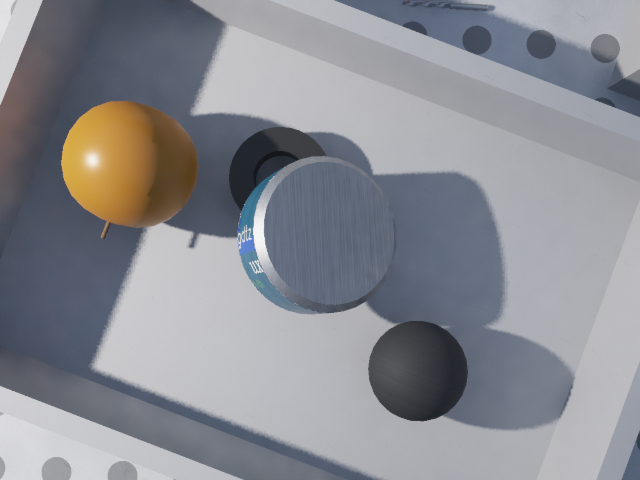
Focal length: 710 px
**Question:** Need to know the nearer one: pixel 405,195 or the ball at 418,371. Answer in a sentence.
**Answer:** Of the ball at 418,371 and pixel 405,195, the one nearer the lens is the ball at 418,371.

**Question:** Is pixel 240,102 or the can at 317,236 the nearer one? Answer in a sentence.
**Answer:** When pixel 240,102 and the can at 317,236 are compared by distance to the camera, the closer is the can at 317,236.

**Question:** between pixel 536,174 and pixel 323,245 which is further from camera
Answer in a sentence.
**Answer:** Of pixel 536,174 and pixel 323,245, the more distant from the viewpoint is pixel 536,174.

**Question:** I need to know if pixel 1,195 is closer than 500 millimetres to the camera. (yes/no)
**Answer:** Yes

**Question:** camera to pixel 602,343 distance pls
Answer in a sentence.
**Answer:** The photo places pixel 602,343 at a depth of 416 millimetres.

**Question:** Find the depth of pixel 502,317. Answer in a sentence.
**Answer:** Looking through the camera, pixel 502,317 is about 438 millimetres away.

